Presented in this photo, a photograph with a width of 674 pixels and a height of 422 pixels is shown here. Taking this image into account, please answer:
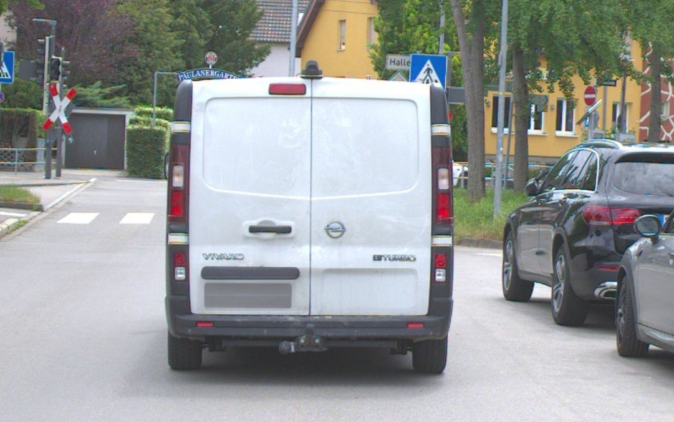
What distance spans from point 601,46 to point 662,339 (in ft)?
115

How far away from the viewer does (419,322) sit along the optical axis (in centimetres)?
1305

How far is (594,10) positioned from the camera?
4136 centimetres

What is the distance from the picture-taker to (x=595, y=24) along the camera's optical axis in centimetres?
4168

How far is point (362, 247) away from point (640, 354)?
3.66 metres

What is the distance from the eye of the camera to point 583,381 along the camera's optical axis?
14176 mm

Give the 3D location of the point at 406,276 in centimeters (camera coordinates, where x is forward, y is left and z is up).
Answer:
(1310, -42, -40)

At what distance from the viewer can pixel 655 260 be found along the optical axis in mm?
15520

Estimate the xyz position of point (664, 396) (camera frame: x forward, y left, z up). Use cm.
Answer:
(1342, -206, -116)

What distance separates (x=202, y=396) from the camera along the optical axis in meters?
12.8

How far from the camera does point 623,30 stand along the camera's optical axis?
4115 centimetres

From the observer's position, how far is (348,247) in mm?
13060

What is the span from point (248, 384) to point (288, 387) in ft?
1.02

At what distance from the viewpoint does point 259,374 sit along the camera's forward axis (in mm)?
13969

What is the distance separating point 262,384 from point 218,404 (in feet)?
3.28

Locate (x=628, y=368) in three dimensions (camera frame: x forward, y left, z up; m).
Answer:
(15.12, -2.07, -1.10)
